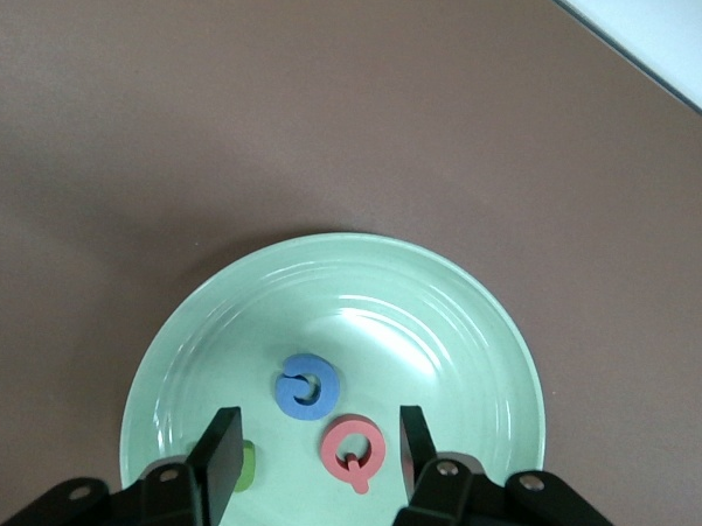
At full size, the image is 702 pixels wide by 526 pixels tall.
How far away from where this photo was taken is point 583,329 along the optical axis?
0.807 feet

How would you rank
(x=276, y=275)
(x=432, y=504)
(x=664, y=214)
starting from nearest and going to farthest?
(x=432, y=504)
(x=276, y=275)
(x=664, y=214)

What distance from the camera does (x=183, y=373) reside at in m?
0.21

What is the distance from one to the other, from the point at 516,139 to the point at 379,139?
74 millimetres

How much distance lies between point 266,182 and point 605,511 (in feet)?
0.85

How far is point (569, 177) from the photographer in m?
0.24

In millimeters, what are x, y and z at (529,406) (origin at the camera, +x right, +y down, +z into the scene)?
(86, 70, 218)

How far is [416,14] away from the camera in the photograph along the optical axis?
0.749 ft

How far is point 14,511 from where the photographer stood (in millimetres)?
210

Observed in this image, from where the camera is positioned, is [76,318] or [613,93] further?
[613,93]

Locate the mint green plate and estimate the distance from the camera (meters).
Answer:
[464,320], 0.220 meters

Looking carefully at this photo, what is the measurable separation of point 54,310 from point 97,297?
2.0cm

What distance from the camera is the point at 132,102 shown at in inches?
8.32

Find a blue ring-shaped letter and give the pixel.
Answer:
(308,387)

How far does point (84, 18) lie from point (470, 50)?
18.7 cm

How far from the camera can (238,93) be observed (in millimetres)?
218

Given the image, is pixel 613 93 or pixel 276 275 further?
pixel 613 93

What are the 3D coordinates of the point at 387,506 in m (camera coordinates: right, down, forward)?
(0.018, 0.124, 0.228)

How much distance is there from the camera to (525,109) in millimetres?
237

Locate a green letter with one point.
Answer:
[245,467]
